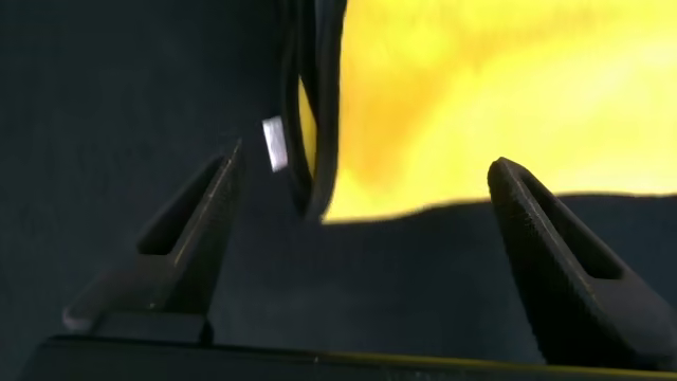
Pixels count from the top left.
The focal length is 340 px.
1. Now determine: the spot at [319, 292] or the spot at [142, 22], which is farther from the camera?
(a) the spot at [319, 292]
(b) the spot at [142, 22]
a
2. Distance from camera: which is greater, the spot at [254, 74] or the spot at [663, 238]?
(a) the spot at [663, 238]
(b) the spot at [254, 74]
a
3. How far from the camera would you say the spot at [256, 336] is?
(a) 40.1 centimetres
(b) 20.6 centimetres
b
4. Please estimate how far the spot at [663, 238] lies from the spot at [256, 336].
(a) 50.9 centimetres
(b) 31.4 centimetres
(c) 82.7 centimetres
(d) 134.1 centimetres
b
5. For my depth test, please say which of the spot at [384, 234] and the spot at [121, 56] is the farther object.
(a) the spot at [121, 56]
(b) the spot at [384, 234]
b
